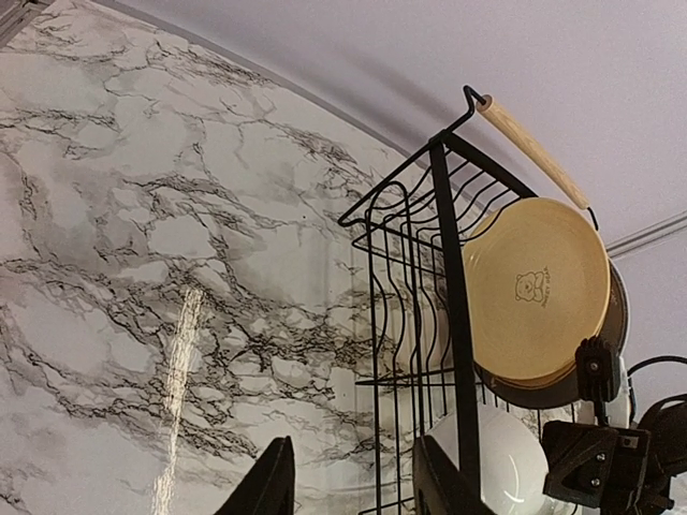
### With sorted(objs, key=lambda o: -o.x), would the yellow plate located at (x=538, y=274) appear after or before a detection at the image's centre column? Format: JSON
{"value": "before"}

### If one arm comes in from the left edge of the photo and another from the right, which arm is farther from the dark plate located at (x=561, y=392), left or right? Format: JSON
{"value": "left"}

